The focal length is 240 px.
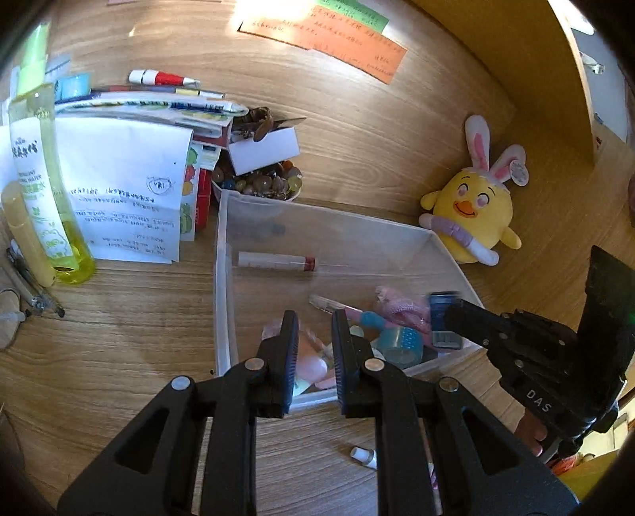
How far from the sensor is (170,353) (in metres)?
0.150

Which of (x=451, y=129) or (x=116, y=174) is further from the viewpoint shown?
(x=451, y=129)

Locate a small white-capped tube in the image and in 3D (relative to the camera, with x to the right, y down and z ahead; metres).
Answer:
[363,457], at (0.034, 0.148, 0.134)

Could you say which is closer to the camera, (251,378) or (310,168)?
(251,378)

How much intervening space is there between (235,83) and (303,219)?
0.183m

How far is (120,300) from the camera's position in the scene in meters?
0.156

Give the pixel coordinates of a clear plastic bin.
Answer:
(222, 286)

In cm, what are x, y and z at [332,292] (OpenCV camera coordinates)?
(1.6, 3.6, 25.5)

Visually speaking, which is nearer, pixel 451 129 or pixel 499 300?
pixel 451 129

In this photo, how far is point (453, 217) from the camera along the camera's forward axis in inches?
14.50

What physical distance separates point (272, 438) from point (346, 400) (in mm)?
114

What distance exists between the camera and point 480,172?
349 mm

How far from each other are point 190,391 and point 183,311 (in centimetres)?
13.7

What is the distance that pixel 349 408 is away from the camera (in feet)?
0.220

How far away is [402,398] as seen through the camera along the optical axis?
6.0 centimetres

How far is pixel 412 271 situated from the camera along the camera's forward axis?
315 millimetres

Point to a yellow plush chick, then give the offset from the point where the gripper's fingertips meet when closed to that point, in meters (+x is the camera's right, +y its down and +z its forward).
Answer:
[472,214], offset (0.259, -0.107, 0.215)

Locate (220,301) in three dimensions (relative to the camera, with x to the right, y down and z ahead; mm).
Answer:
(-49, 22, 115)

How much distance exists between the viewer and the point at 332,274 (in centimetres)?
27.4

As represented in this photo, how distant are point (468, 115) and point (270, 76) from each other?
342 mm

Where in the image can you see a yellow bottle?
[44,187]

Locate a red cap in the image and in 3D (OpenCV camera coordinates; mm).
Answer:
[309,264], at (-8, 6, 248)
